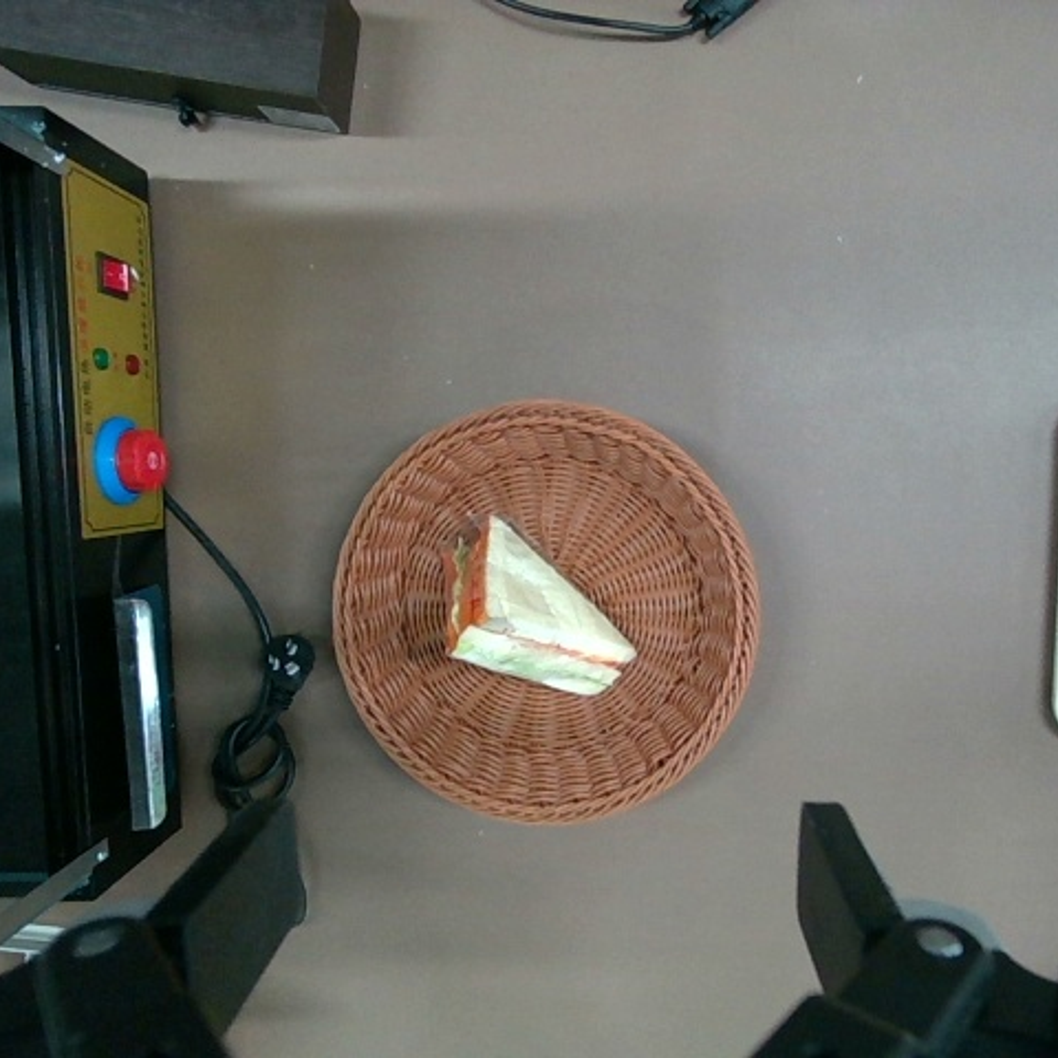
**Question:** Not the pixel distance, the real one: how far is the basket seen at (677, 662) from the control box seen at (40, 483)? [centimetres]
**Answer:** About 42.3 cm apart.

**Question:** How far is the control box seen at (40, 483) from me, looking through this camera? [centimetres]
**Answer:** 50.4 cm, roughly.

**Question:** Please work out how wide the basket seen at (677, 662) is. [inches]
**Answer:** Maybe 11.4 in.

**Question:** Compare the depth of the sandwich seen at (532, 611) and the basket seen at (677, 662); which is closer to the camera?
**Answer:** Going with the sandwich.

